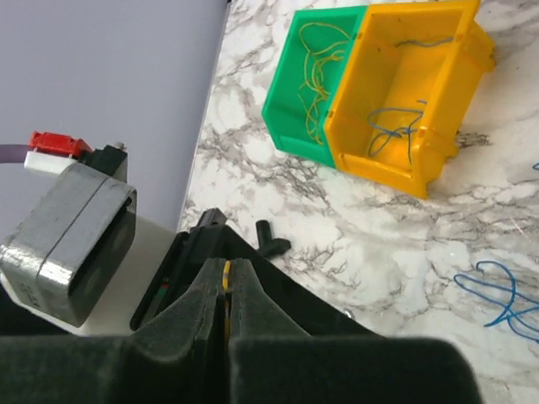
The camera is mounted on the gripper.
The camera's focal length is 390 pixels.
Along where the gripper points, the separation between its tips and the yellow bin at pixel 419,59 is 34.6 centimetres.
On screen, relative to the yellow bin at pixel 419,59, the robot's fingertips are lower.
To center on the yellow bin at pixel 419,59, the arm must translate right.
